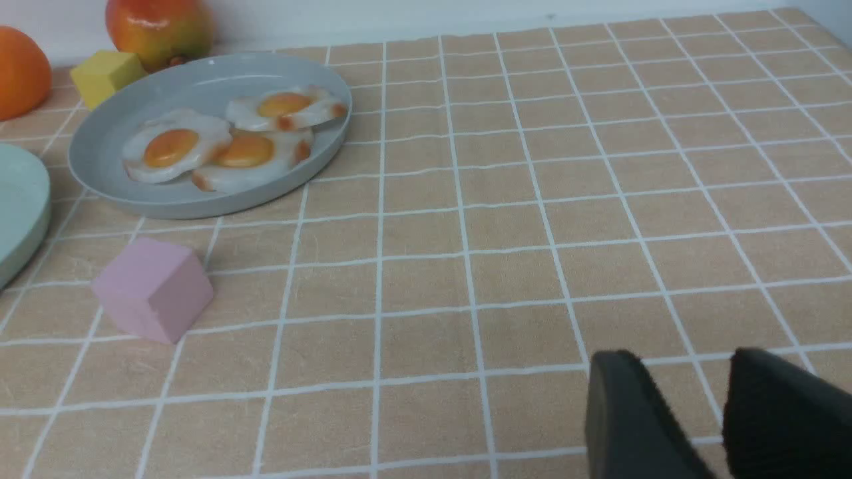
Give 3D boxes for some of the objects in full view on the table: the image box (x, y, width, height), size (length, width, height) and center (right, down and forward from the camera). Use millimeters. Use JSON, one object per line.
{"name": "pink cube", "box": [92, 237, 122, 107], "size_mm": [36, 36, 34], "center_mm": [-130, 28, 298]}

